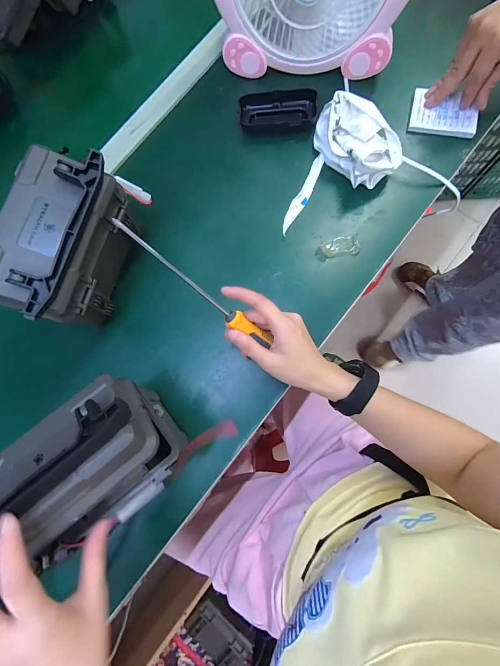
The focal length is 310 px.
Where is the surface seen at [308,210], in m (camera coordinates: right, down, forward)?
(0.081, -0.170, 0.426)

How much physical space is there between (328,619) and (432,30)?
749mm

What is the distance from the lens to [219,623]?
30.61 inches

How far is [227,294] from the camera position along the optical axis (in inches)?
13.33

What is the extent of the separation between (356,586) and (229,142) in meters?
0.533

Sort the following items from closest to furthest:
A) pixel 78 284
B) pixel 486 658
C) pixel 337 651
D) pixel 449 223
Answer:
pixel 486 658, pixel 337 651, pixel 78 284, pixel 449 223

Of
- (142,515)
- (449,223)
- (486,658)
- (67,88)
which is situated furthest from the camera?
(449,223)

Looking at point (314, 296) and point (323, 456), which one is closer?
point (314, 296)

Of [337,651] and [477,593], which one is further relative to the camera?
[337,651]

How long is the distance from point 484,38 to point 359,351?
81.9 centimetres

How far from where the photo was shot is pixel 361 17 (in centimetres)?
37.7

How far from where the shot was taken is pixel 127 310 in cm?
41.9

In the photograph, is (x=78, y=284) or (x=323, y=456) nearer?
(x=78, y=284)

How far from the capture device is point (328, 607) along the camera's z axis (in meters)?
0.234

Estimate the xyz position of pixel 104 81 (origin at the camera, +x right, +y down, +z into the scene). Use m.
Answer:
(-0.283, -0.491, 0.601)

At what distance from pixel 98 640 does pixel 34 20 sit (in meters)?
0.832

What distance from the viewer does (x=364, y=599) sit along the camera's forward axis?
0.215 metres

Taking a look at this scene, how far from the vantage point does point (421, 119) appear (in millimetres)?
426

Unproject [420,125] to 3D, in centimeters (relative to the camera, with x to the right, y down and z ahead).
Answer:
(23.6, -28.6, 42.5)

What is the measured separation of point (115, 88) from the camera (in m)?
0.614

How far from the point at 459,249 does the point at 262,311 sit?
107.6 cm

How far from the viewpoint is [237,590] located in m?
0.487

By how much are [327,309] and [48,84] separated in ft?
2.123
